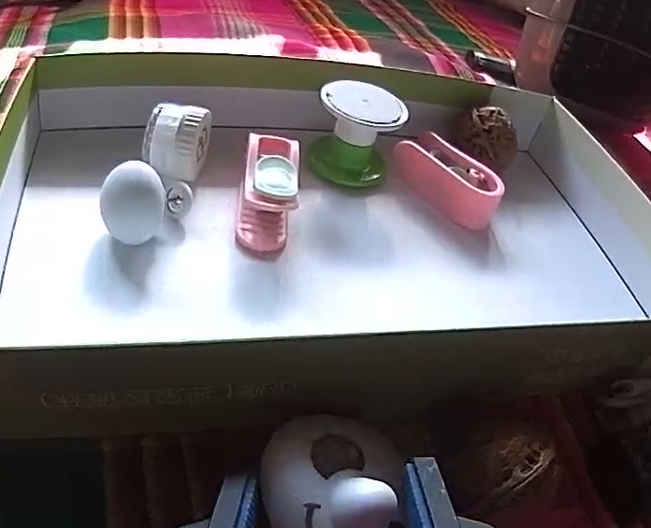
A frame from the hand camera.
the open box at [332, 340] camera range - 121 mm
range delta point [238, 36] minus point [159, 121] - 127 mm
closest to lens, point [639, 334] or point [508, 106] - point [639, 334]
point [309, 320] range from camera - 172 mm
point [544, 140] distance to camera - 272 mm
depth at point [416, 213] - 223 mm
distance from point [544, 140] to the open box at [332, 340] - 203 mm
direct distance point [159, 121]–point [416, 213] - 102 mm
